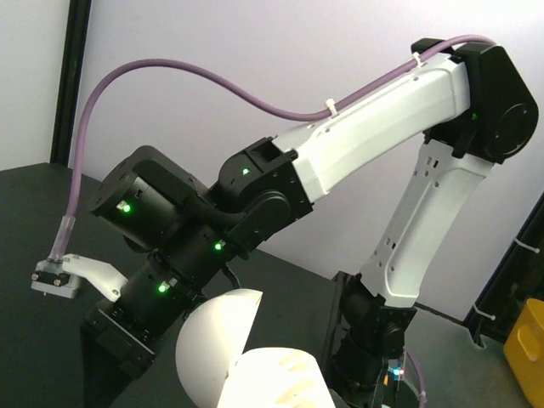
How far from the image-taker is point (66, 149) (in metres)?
0.871

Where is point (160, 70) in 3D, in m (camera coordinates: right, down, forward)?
(-0.232, -0.278, 0.770)

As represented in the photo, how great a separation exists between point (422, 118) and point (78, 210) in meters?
0.625

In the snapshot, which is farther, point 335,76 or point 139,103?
point 139,103

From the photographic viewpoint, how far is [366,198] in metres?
0.750

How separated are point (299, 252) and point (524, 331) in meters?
0.436

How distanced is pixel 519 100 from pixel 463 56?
0.074m

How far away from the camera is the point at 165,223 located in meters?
0.294

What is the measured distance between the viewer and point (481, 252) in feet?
2.372

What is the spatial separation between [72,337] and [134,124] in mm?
512

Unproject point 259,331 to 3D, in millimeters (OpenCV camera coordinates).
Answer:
(-18, 190, 547)

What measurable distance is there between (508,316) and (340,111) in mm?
651

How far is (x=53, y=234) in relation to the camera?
0.603m

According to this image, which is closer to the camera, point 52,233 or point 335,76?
point 52,233

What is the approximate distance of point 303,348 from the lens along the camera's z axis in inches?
21.47

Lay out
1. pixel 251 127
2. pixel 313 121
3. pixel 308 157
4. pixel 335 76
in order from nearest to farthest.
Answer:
pixel 308 157
pixel 313 121
pixel 335 76
pixel 251 127

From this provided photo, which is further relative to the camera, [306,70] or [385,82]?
[306,70]

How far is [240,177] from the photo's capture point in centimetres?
31.3

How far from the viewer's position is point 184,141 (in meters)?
0.797

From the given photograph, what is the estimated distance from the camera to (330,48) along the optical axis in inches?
26.83

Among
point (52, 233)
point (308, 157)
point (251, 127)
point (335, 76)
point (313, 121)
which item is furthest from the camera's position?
point (251, 127)

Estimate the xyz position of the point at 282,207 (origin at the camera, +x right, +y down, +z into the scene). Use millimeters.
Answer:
(9, 3, 303)

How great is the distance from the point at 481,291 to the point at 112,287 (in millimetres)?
720
